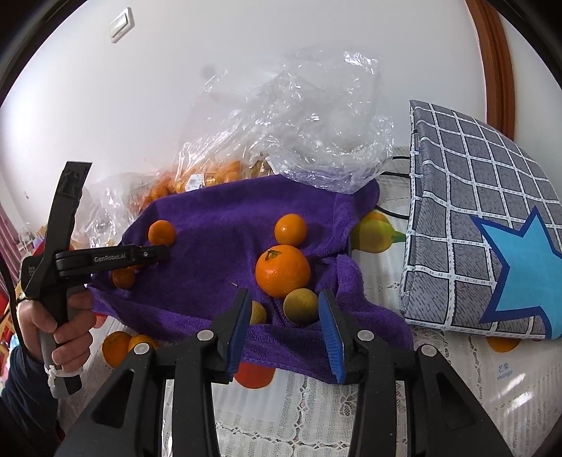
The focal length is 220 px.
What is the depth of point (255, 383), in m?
0.129
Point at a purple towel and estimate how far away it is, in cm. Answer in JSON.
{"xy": [225, 224], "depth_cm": 27.9}
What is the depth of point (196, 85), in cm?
35.0
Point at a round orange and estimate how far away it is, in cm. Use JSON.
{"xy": [281, 269], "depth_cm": 15.7}
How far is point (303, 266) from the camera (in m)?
0.160
